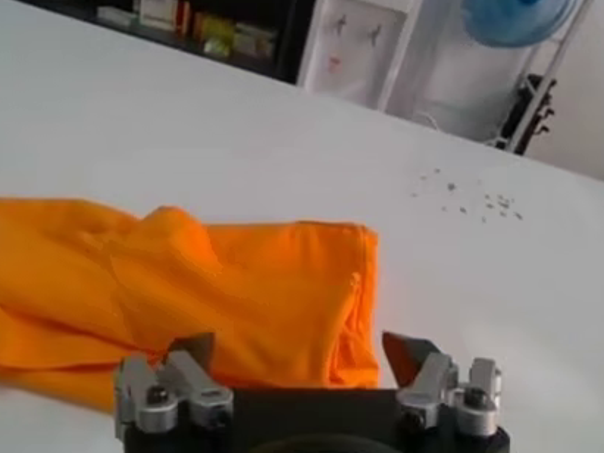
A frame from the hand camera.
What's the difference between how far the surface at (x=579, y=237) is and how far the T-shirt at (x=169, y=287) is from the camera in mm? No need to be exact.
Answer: Around 204 mm
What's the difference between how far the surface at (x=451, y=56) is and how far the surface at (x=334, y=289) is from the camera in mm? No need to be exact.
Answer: Around 1455 mm
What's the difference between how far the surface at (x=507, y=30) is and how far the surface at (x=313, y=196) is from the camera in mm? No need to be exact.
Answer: Around 928 mm
